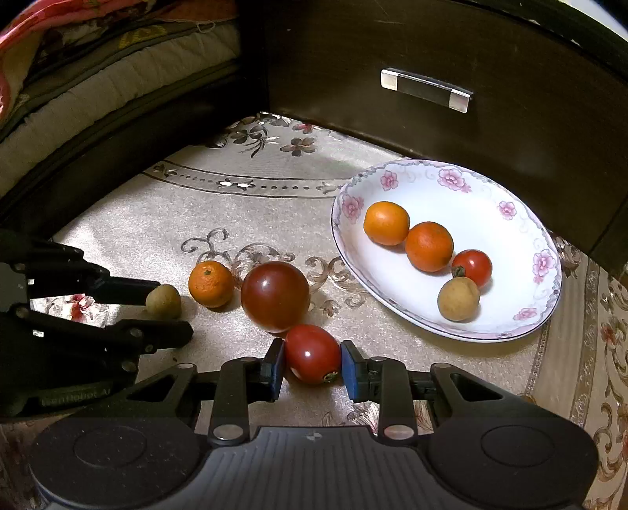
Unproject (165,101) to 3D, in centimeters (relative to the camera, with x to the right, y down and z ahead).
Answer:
(-19.6, -22.7, 29.0)

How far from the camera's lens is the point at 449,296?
16.1 centimetres

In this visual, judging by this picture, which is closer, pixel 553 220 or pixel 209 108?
pixel 553 220

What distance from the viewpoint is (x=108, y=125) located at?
24.3 centimetres

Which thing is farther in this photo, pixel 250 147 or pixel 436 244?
pixel 250 147

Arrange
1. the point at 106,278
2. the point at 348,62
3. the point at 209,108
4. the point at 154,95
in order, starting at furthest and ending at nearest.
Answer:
the point at 209,108, the point at 154,95, the point at 348,62, the point at 106,278

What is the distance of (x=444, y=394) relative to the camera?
0.225 ft

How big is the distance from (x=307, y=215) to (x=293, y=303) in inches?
4.26

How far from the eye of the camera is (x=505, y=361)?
158 millimetres

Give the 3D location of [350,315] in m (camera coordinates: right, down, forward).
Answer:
(0.022, 0.025, 0.187)

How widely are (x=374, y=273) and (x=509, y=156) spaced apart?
0.616 feet

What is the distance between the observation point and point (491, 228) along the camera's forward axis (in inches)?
8.68

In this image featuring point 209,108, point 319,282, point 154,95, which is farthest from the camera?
point 209,108

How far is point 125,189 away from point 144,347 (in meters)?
0.243

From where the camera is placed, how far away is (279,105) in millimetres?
357

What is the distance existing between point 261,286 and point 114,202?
0.241 meters

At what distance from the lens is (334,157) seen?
0.300 m

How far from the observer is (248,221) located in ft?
0.794

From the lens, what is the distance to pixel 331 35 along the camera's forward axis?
0.238m

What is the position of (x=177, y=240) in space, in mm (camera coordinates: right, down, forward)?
(-120, -31, 229)

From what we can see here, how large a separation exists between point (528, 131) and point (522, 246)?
0.109 meters

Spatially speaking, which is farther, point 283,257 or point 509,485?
point 283,257

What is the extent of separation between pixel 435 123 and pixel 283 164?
0.548 ft
